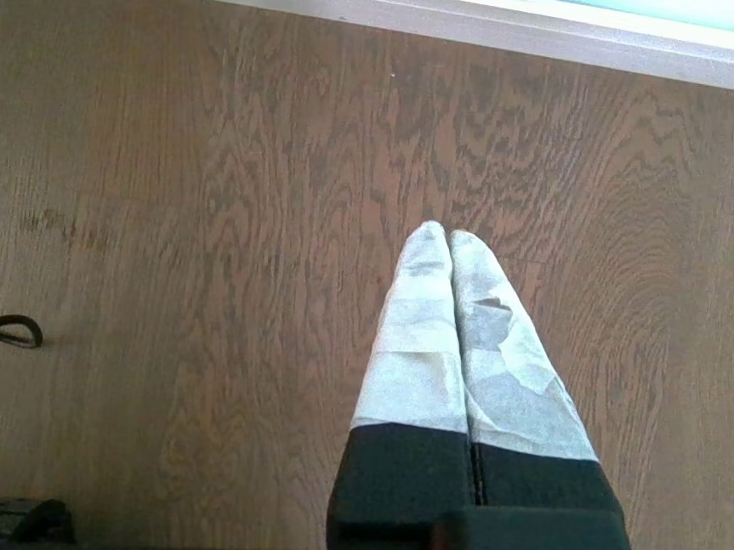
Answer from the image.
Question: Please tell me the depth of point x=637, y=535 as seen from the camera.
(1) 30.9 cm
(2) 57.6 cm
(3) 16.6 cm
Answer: 2

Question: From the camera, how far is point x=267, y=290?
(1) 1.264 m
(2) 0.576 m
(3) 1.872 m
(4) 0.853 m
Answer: 2

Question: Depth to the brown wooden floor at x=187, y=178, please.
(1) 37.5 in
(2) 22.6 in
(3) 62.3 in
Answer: 2

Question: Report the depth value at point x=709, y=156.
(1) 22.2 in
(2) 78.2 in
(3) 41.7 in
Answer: 1

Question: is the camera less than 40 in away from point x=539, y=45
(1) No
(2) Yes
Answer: 2

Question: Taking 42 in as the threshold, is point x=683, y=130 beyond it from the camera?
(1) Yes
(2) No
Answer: 2

